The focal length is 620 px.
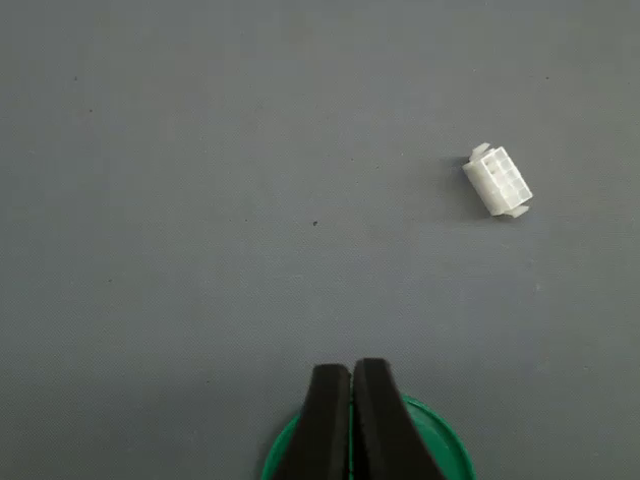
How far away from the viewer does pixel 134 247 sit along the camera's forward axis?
0.259 m

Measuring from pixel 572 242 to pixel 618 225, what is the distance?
0.020 meters

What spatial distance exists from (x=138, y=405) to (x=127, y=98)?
128 mm

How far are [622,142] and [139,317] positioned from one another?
21.2 centimetres

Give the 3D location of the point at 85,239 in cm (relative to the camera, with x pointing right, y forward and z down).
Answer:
(-9.7, 25.9, 0.0)

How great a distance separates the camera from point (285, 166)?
10.16 inches

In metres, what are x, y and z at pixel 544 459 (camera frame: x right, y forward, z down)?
(0.092, 0.256, 0.090)

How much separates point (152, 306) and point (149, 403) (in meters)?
0.040

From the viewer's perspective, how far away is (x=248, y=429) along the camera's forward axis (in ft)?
0.845

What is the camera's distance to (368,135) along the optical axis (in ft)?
0.845

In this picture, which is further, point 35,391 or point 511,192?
point 35,391

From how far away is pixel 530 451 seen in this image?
0.839 feet

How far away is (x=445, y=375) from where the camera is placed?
0.842 ft

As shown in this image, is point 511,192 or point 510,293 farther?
point 510,293

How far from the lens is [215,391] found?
0.258 meters

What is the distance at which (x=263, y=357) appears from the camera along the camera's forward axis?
0.258 m

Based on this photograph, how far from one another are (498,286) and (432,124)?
7.2 cm

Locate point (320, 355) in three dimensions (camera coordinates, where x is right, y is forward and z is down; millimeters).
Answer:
(0, 257, 48)

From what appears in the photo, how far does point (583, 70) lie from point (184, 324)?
19.5cm

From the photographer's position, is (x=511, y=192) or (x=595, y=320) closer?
(x=511, y=192)

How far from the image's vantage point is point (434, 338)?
0.842 feet
